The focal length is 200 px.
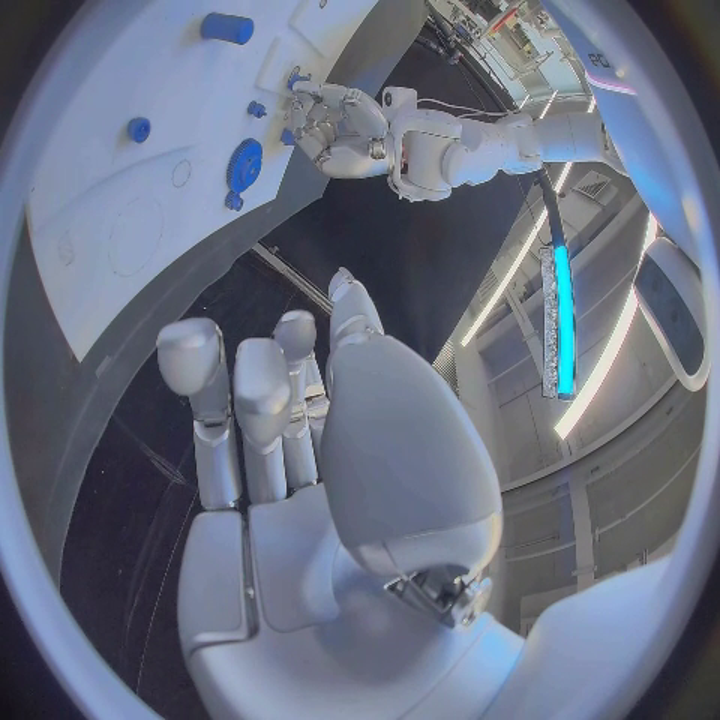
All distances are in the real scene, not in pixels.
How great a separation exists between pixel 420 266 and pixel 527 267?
304.3cm

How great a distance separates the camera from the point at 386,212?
1022mm

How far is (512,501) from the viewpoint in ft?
4.217

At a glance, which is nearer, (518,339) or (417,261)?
(417,261)

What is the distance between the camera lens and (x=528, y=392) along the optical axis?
2126 millimetres

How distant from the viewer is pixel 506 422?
2.204 meters

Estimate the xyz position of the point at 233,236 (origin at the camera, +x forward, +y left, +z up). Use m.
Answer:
(0.301, 0.214, 0.176)

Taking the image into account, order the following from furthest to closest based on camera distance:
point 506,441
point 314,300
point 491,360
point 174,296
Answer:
1. point 491,360
2. point 506,441
3. point 314,300
4. point 174,296

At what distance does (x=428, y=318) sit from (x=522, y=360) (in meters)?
2.163

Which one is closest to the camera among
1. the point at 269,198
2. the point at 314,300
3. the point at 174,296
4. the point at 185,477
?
the point at 174,296

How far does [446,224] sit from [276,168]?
3.691 ft

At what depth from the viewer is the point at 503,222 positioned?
106.3 centimetres

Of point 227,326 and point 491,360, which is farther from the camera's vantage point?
point 491,360

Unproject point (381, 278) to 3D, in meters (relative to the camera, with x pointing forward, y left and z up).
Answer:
(1.206, -0.179, 0.399)

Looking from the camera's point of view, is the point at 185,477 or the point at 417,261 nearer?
the point at 185,477

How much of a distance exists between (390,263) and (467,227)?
21.97 inches

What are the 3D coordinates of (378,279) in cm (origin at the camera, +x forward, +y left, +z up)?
(120.7, -16.0, 39.1)

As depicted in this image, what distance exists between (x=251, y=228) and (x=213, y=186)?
187 mm

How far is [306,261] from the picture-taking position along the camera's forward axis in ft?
3.583

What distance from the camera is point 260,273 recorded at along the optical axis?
32.30 inches

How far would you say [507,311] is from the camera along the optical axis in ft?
8.799

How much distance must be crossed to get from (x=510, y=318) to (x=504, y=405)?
1.185 metres

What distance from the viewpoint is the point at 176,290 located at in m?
0.215
